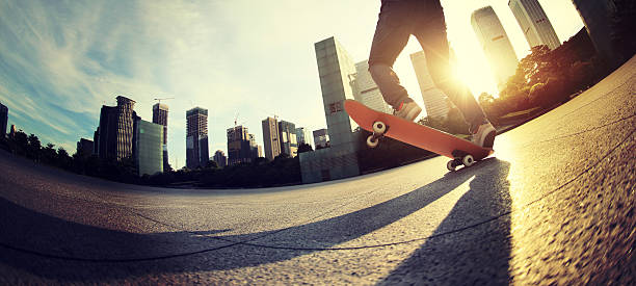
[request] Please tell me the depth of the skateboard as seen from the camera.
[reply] 1.37 m
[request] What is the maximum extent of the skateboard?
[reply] 0.75 m
